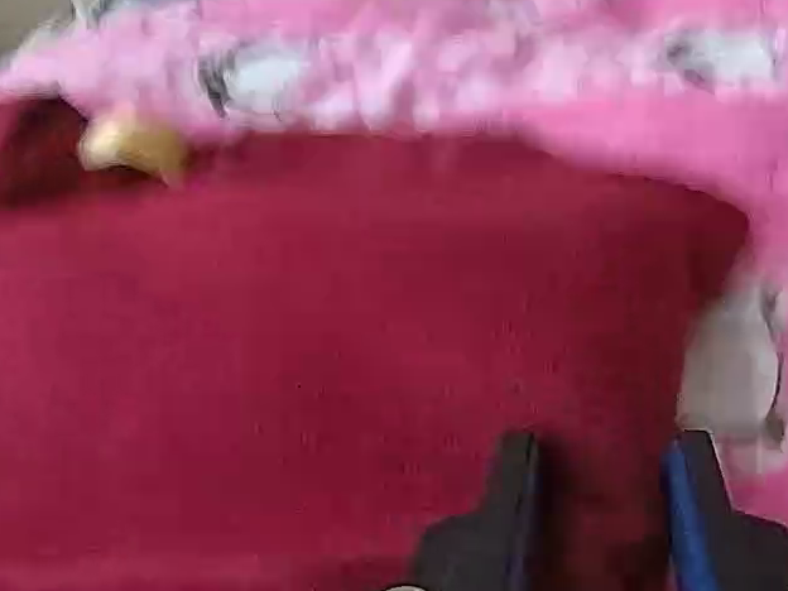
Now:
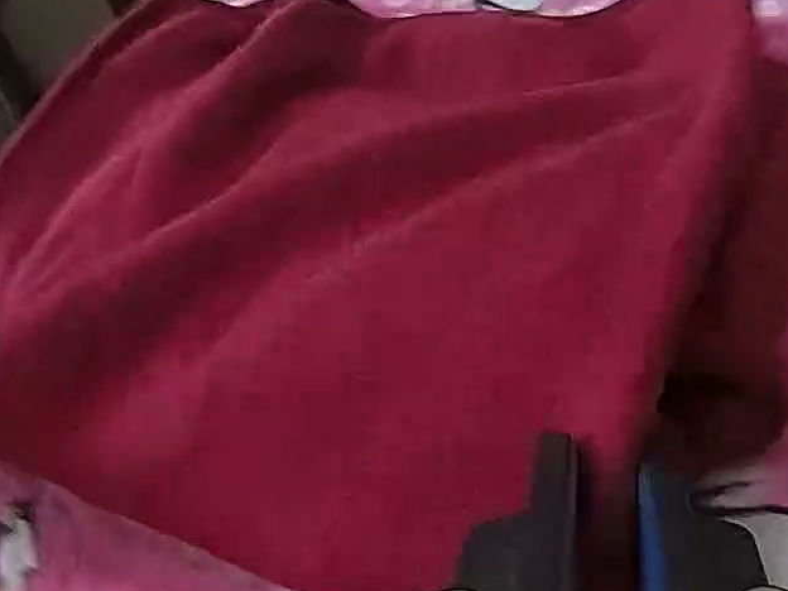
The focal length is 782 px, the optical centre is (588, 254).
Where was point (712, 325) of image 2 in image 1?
out of view
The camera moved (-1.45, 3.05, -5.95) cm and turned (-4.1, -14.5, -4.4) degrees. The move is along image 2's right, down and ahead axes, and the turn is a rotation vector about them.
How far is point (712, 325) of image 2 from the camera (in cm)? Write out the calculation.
Same point in image 1: out of view, so can't triangulate
Depth ≈ 16.3 cm
